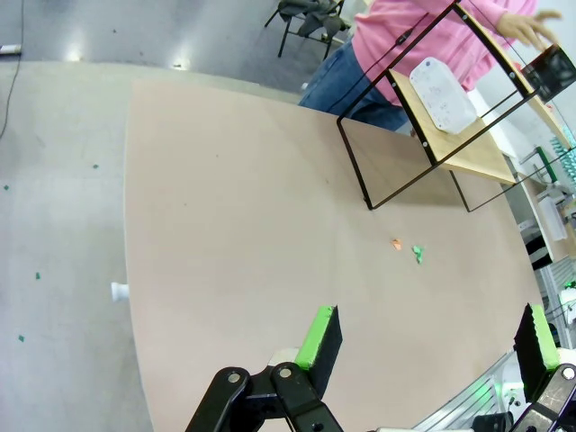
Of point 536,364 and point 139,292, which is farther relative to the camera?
point 139,292

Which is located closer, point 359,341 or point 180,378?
point 180,378

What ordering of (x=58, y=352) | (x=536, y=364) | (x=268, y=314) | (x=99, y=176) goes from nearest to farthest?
(x=536, y=364)
(x=268, y=314)
(x=58, y=352)
(x=99, y=176)

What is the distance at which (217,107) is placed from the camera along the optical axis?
0.576 m

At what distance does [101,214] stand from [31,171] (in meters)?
0.373

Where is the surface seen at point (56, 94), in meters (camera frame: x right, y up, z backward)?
(-1.184, 0.691, -1.201)

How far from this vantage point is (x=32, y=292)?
0.863 meters

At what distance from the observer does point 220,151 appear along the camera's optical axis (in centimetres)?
53.4

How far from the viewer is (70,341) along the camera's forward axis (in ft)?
2.920

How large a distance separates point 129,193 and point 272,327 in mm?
269

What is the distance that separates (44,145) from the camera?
1.082 meters

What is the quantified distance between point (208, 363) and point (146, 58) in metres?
1.853

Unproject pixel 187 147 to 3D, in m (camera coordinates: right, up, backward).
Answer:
(-0.171, 0.138, -0.490)

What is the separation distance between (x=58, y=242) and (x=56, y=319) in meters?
0.294

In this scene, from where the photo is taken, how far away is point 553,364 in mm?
83

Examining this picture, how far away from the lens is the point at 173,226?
41.1 cm

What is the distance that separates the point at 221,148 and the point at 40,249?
0.925 meters

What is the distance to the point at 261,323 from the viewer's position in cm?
44.1

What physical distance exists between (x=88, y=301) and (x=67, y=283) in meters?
0.108

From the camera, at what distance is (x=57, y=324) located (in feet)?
2.894

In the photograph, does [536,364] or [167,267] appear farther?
[167,267]

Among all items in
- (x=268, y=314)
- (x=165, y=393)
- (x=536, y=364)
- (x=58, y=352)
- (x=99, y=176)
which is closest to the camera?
(x=536, y=364)

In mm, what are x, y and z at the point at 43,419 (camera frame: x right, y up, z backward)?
(-821, -611, -699)
